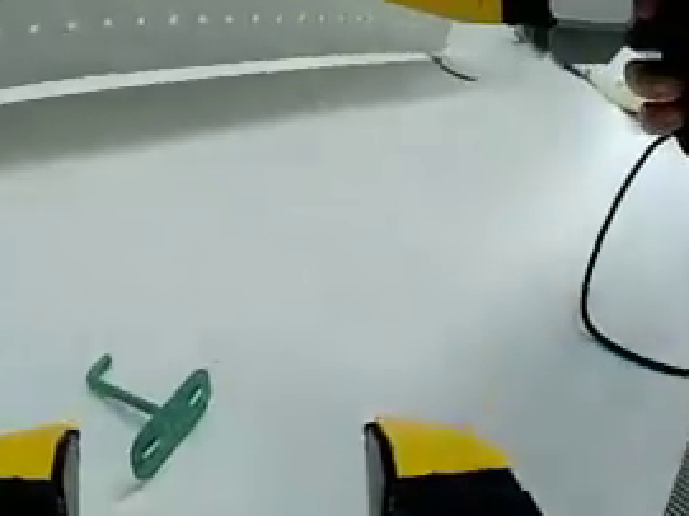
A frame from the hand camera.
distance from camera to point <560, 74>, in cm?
83

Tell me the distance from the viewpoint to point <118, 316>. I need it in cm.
20

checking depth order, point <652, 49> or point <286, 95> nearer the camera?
point <652, 49>

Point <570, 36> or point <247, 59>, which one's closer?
point <570, 36>

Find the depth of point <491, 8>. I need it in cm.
18

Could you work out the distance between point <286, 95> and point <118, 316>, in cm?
26

